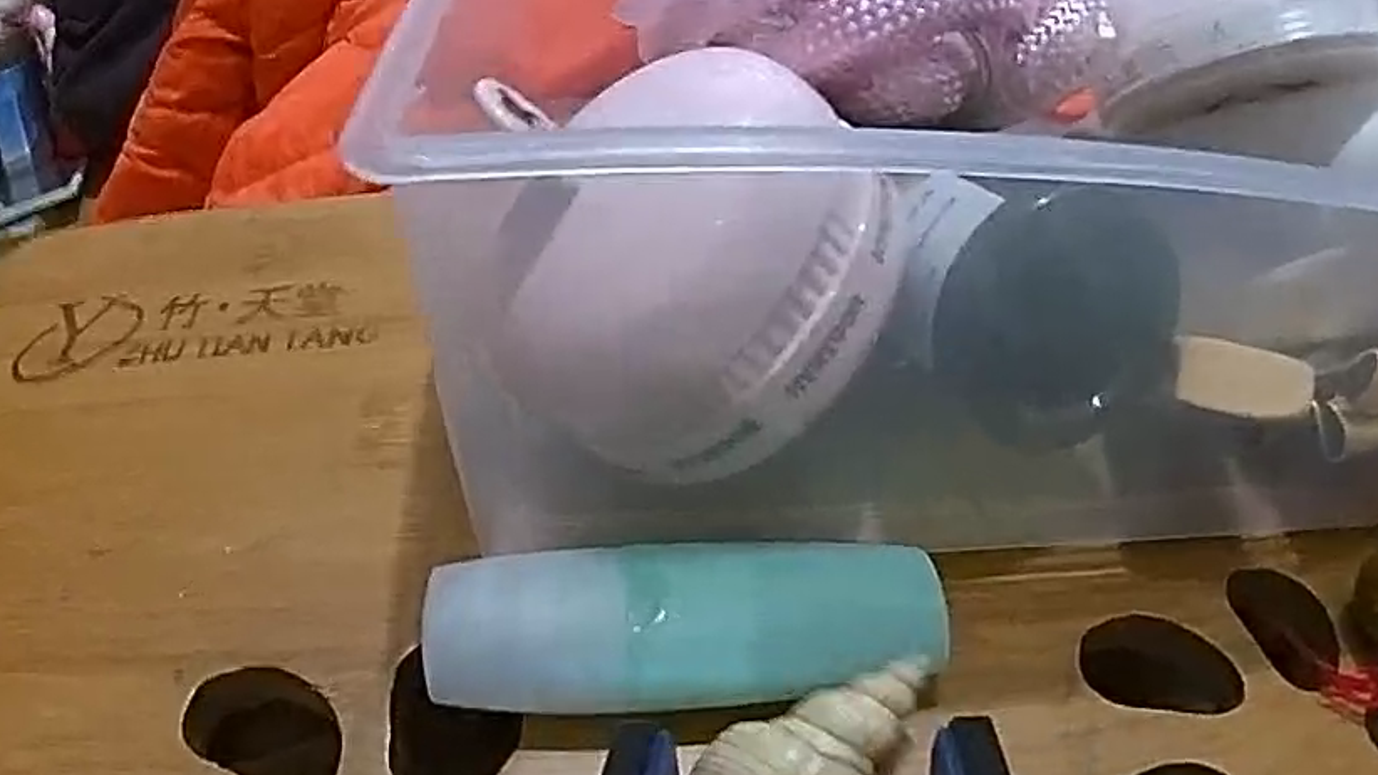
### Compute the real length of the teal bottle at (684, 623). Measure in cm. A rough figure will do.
7

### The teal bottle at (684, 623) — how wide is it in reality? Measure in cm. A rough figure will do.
2

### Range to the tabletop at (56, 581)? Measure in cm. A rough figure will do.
14

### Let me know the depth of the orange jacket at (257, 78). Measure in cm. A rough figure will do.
35

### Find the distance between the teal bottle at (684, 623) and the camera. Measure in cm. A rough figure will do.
13

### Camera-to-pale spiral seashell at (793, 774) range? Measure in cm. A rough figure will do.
12

